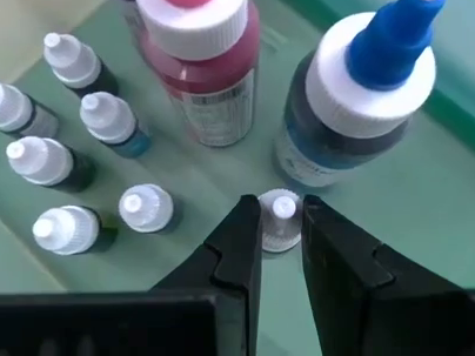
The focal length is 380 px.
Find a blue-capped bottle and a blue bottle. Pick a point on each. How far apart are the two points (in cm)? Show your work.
Blue-capped bottle: pixel (362, 84), depth ≈ 8.5 cm
Blue bottle: pixel (106, 114), depth ≈ 14.1 cm
Gap in the image plane ≈ 7.8 cm
Depth gap = 14.1 - 8.5 = 5.6 cm
Distance = √(gap in the image plane² + depth gap²) = √(7.8² + 5.6²) = 9.6 cm
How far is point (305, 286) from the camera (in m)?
0.170
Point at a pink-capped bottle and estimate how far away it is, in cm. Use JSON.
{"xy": [200, 40], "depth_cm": 9.2}
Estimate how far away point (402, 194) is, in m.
0.179
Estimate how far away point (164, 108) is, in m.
0.189
